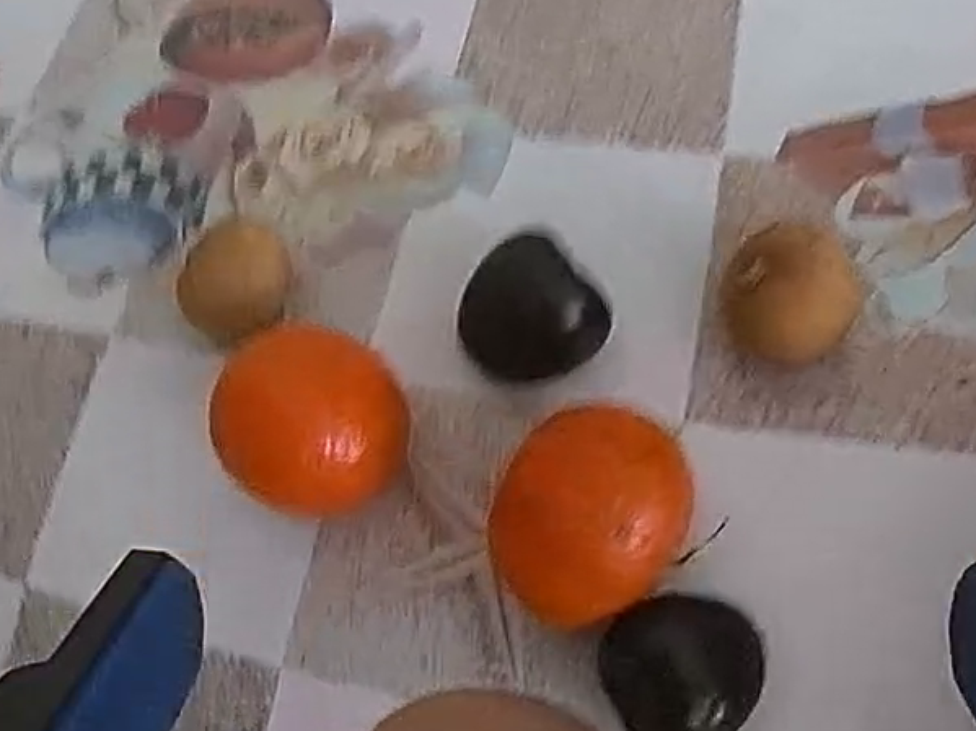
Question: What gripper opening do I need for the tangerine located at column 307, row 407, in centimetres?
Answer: Maybe 3.7 cm.

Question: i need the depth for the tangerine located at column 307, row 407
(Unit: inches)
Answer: Around 6.5 in.

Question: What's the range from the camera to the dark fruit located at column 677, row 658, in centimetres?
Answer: About 14.6 cm from the camera.

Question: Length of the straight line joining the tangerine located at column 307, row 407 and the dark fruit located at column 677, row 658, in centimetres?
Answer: Just about 7.4 cm.

